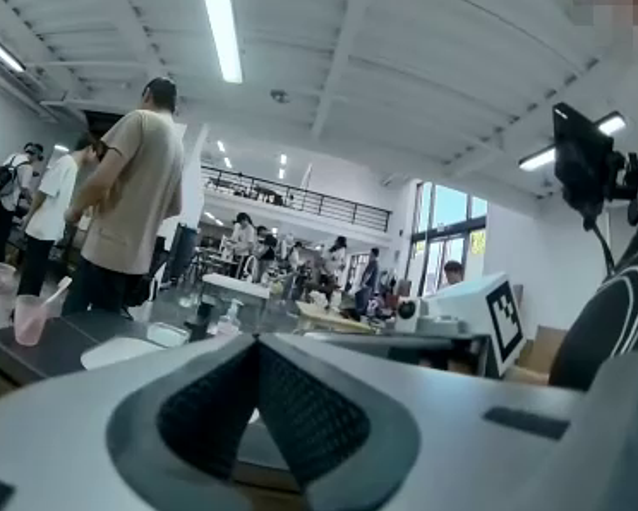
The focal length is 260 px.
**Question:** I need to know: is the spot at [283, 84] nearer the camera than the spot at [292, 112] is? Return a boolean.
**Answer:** true

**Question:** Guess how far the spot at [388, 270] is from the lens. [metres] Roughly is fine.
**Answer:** 6.6 metres

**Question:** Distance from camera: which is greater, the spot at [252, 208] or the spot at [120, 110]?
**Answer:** the spot at [252, 208]

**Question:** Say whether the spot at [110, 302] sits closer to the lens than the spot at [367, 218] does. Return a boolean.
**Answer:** true

